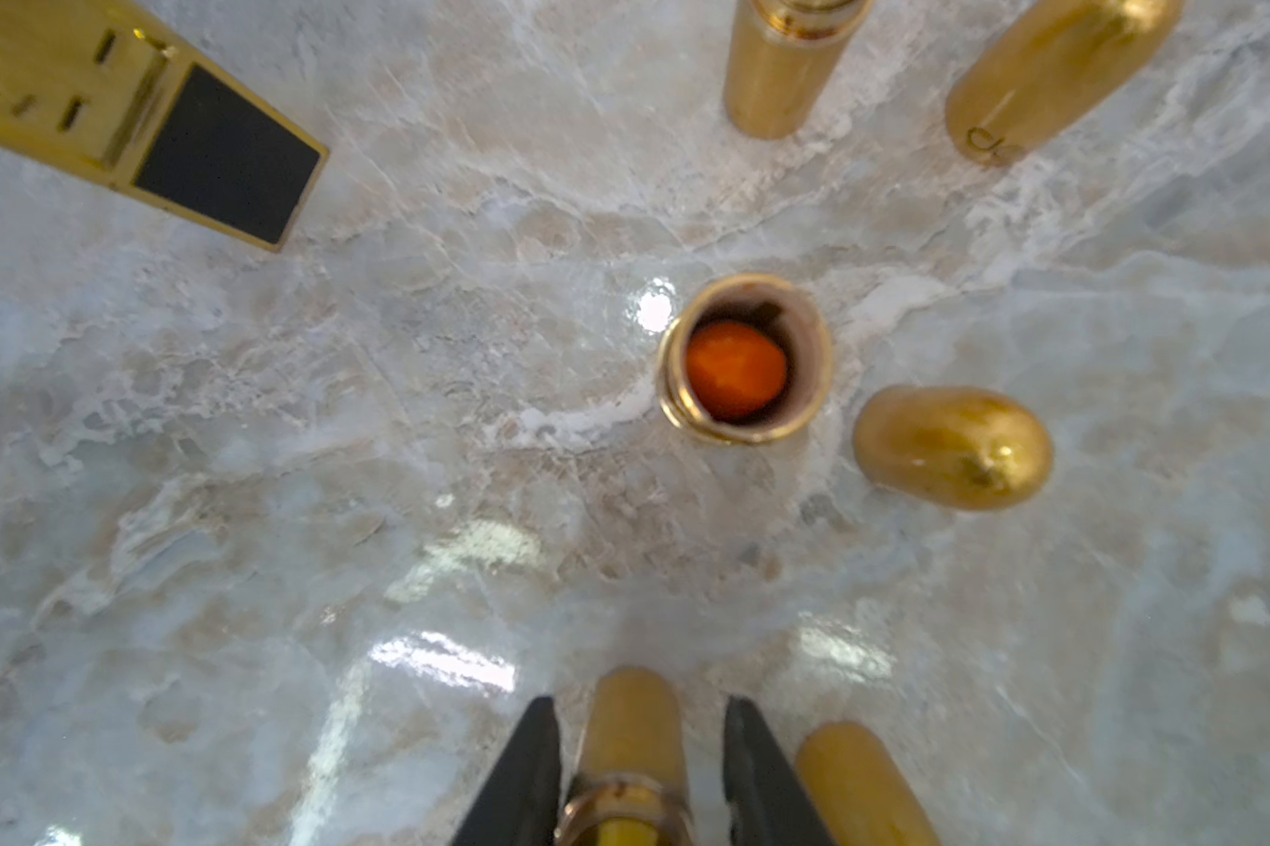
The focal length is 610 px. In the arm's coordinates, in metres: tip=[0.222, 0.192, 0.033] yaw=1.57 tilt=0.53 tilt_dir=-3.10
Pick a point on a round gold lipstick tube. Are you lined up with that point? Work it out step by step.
Round gold lipstick tube: at (626, 798)
Spot straight below the gripper: (654, 729)
Offset right in the picture ~ -0.003 m
Offset up in the picture ~ 0.002 m
Picture right, in the arm's axes = (cos(yaw), sin(yaw)) = (cos(1.57), sin(1.57)) = (0.001, 1.000)
Picture up, in the arm's axes = (-sin(yaw), cos(yaw)) = (-1.000, 0.001)
Move = offset right * picture right + offset up * picture up = -0.003 * (0.001, 1.000) + 0.002 * (-1.000, 0.001) = (-0.002, -0.003) m
Target = tip + move = (0.222, 0.192) + (-0.002, -0.003) = (0.220, 0.189) m
Length of the move = sqrt((-0.002)**2 + (-0.003)**2) = 0.004 m
Lined up (within 0.02 m)? 0.004 < 0.02, so yes
